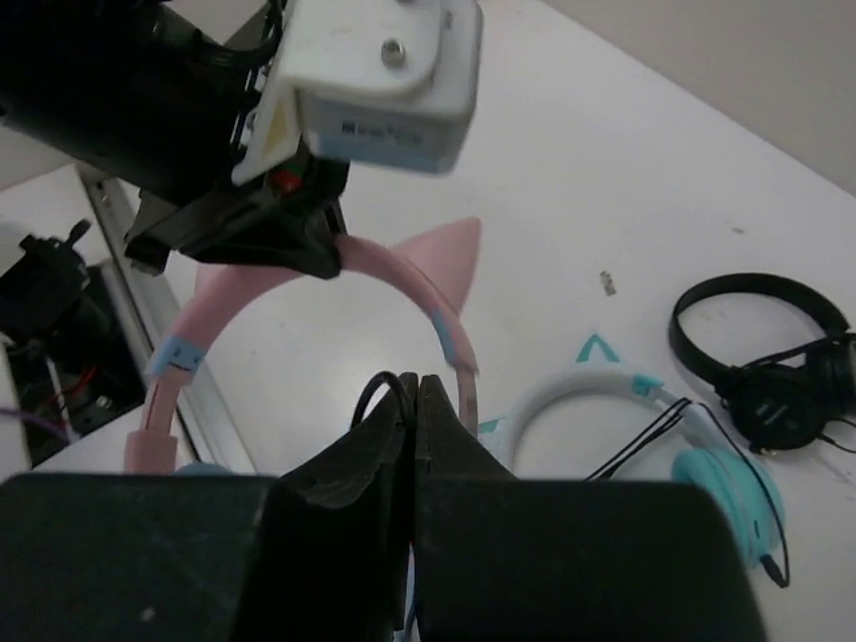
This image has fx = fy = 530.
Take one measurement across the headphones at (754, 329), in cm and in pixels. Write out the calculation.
True span ≈ 16.6 cm
Endpoints: (713, 278), (829, 421)
Span in the image = √((829 − 713)² + (421 − 278)²) = 184 px
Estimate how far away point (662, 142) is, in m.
0.651
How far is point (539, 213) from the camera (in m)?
0.599
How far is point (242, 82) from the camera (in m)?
0.164
